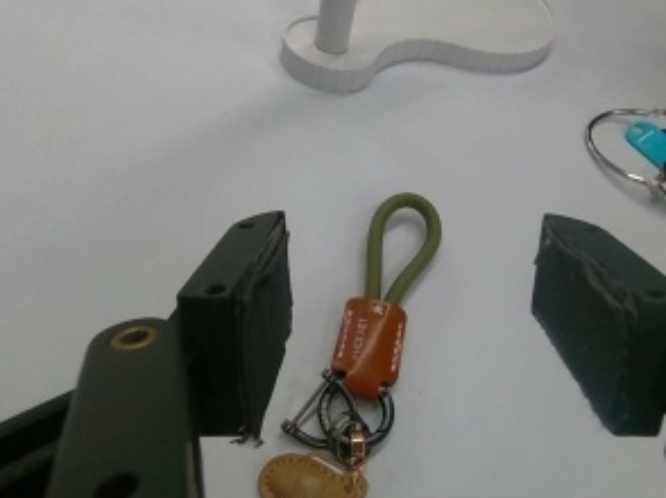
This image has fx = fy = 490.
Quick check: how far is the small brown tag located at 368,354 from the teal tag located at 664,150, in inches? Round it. It's about 10 inches.
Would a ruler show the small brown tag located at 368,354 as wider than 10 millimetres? Yes
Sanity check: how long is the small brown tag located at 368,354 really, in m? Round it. I'd put the small brown tag located at 368,354 at 0.04 metres.
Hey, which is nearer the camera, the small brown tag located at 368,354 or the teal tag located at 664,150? The small brown tag, by the look of it.
